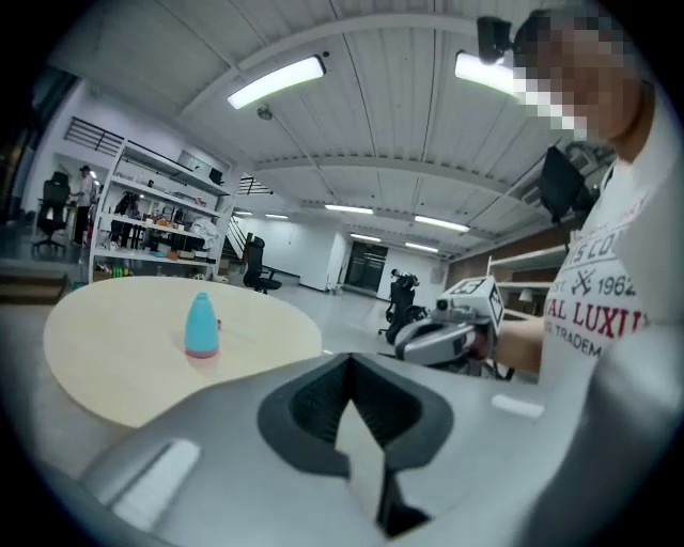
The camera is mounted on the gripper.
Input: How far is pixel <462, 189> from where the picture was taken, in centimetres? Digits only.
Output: 233.5
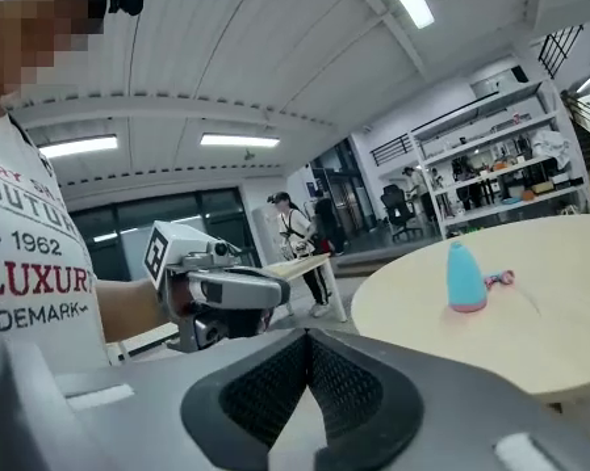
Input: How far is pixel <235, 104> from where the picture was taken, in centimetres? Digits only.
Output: 225.6
